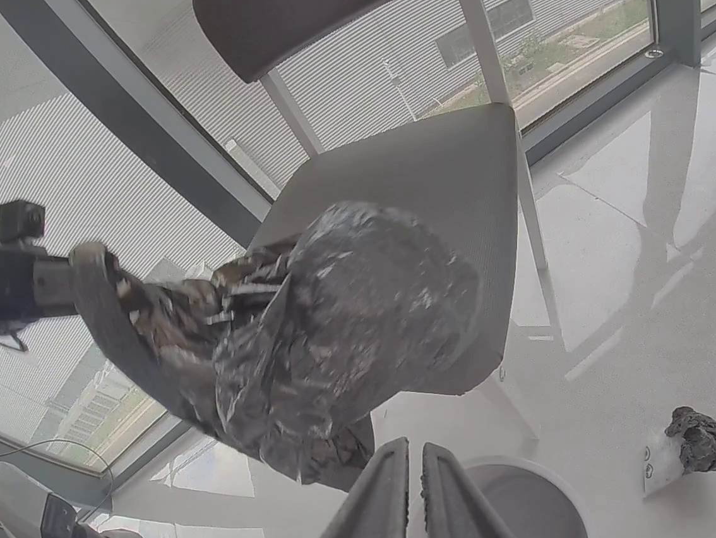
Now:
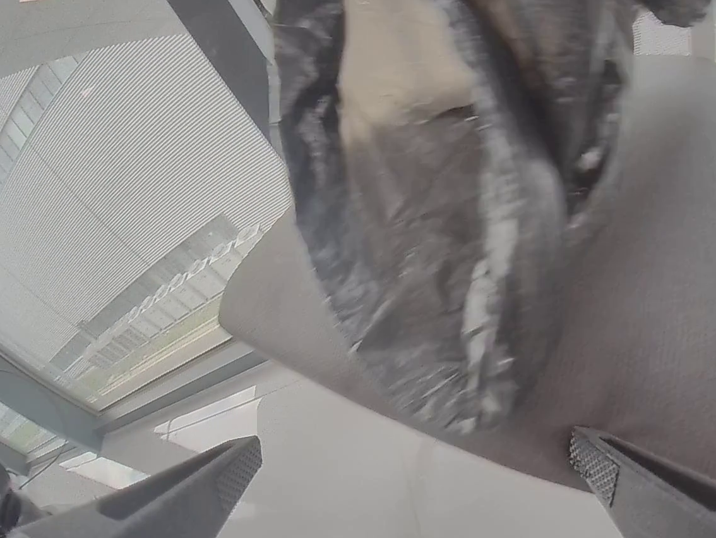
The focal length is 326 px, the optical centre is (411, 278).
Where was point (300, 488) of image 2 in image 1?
[293, 480]
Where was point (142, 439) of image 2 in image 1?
[146, 489]
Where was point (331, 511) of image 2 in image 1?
[320, 490]
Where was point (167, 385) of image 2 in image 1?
[159, 431]
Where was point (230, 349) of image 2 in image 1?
hidden
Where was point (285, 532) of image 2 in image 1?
[289, 519]
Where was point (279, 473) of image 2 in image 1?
[273, 474]
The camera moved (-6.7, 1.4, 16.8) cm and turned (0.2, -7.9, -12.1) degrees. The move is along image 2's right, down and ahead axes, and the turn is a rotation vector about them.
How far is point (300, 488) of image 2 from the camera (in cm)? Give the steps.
In image 1: (293, 480)
Lens distortion: too large to triangulate
Depth by eye ≈ 57.3 cm
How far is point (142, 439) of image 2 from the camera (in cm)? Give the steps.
In image 1: (146, 489)
Lens distortion: too large to triangulate
Depth by eye ≈ 88.1 cm
